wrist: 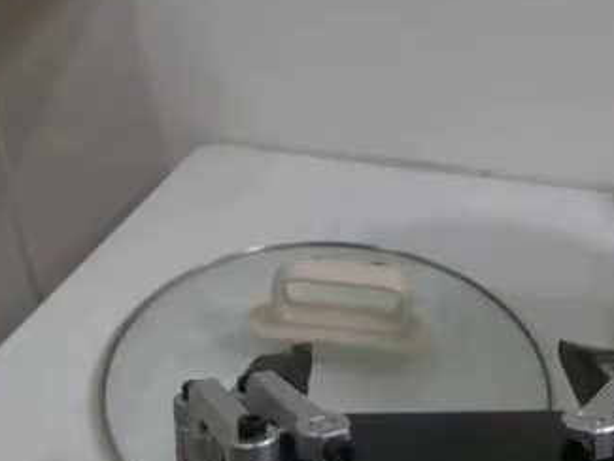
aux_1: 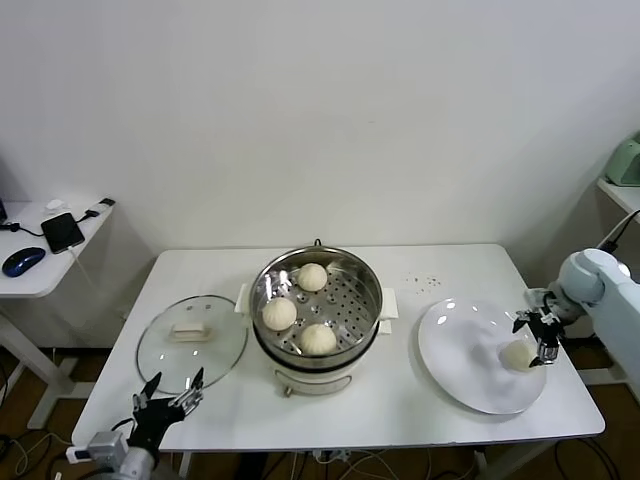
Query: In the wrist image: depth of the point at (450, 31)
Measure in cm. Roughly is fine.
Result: 63 cm
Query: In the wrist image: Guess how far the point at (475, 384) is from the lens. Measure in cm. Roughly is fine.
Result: 39 cm
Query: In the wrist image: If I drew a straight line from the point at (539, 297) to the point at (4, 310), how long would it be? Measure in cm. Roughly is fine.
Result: 74 cm
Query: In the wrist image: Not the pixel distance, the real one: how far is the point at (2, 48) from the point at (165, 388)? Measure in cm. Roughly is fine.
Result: 52 cm
